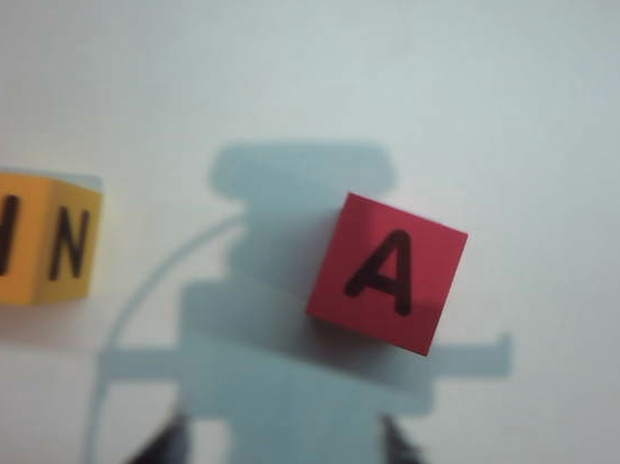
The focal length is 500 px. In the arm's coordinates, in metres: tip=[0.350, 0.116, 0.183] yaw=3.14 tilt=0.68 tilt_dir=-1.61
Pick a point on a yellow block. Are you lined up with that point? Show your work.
Yellow block: pixel (33, 224)
Going straight down, the gripper lands at: (307, 345)
Offset right in the image ≈ -0.106 m
Offset up in the image ≈ 0.051 m
Image right, in the arm's axes = (cos(yaw), sin(yaw)) = (cos(3.14), sin(3.14)) = (-1.000, 0.002)
Image up, in the arm's axes = (-sin(yaw), cos(yaw)) = (-0.002, -1.000)
Move = offset right × image right + offset up × image up = -0.106 × (-1.000, 0.002) + 0.051 × (-0.002, -1.000) = (0.106, -0.051) m
New position = tip + move = (0.350, 0.116) + (0.106, -0.051) = (0.456, 0.065) m
Length of the move = √(0.106² + (-0.051)²) = 0.118 m
Lined up (within 0.02 m)? 0.118 ≥ 0.02, so no
